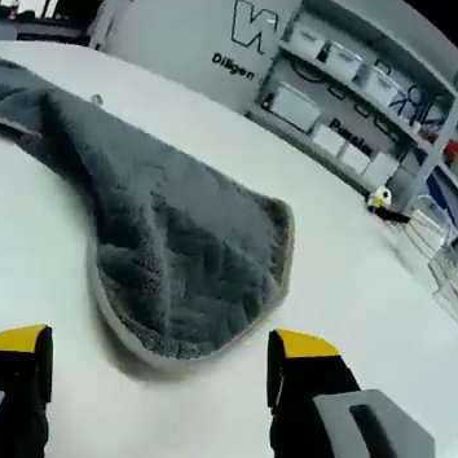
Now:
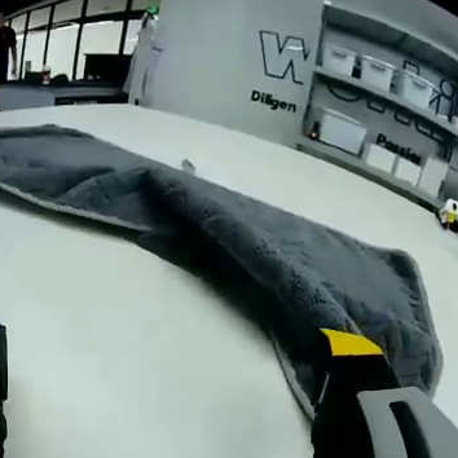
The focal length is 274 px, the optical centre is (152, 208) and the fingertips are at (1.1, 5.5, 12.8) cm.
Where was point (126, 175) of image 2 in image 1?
[32, 93]
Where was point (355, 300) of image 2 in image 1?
[181, 213]
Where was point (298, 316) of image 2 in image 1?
[110, 211]
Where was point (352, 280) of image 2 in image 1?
[205, 207]
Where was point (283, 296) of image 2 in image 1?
[103, 194]
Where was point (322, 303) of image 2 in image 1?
[135, 203]
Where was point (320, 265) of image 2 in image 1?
[175, 188]
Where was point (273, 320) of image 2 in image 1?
[99, 213]
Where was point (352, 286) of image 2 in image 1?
[201, 211]
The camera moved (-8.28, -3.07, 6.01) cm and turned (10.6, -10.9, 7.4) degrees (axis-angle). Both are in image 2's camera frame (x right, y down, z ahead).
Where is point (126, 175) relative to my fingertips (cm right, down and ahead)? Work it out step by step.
Match in image 1: (32, 93)
Lens distortion: too large to triangulate
Depth by eye: about 24.6 cm
Right of the camera = (x - centre x) * depth / focal length = (126 - 152) * 24.6 / 274 = -2.3 cm
Down from the camera = (y - centre y) * depth / focal length = (175 - 208) * 24.6 / 274 = -3.0 cm
From the fingertips = (right, down, depth) - fingertips = (-2.3, -3.0, 24.6) - (1.1, 5.5, 12.8) = (-3.4, -8.5, 11.8) cm
Between the fingers? no
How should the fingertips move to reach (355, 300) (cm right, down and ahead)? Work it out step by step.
Match in image 1: (181, 213)
Lens distortion: too large to triangulate
Depth by eye: about 17.0 cm
Right of the camera: about 16.6 cm
Down from the camera: about 7.6 cm
From the fingertips = (right, down, depth) - fingertips = (16.6, 7.6, 17.0) - (1.1, 5.5, 12.8) = (15.5, 2.1, 4.2) cm
Between the fingers? no
